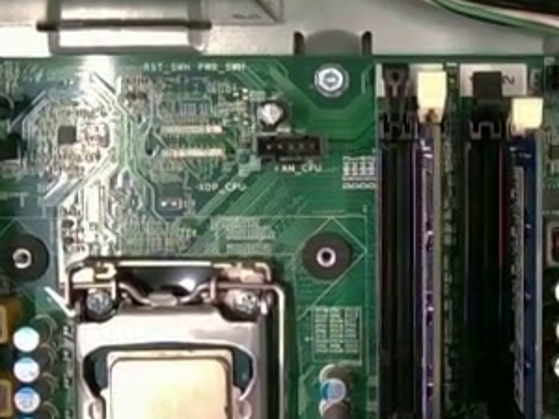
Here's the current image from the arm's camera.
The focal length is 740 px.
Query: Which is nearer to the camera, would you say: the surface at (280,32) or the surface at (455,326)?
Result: the surface at (455,326)
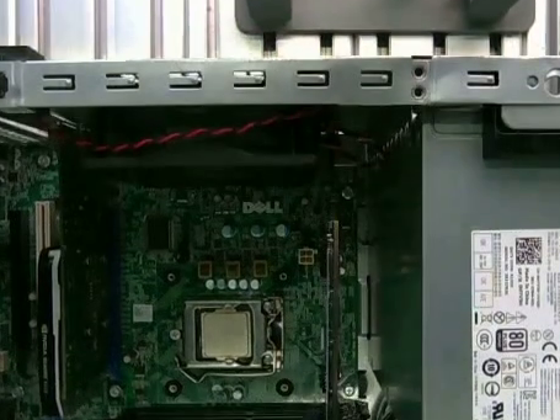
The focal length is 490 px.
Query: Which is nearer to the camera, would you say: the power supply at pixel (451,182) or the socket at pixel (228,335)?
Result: the power supply
